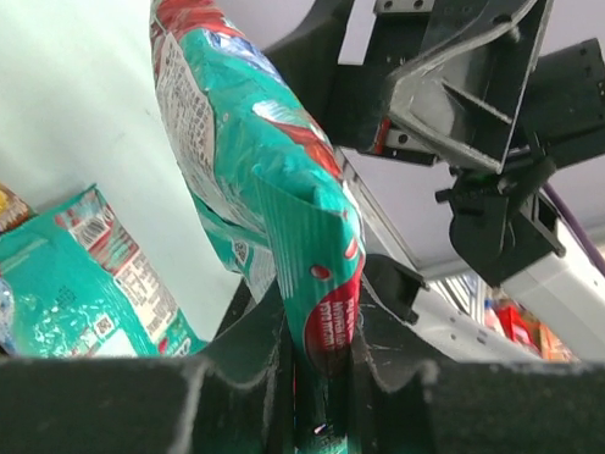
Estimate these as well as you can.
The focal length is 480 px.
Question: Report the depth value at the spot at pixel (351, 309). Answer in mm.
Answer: 102 mm

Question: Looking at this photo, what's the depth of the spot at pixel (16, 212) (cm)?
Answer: 30.5 cm

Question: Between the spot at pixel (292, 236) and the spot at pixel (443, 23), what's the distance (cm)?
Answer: 20.0 cm

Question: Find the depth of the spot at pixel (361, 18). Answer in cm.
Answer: 57.1 cm

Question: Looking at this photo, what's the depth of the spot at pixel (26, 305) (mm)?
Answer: 277 mm

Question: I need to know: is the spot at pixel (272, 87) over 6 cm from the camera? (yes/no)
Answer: Yes

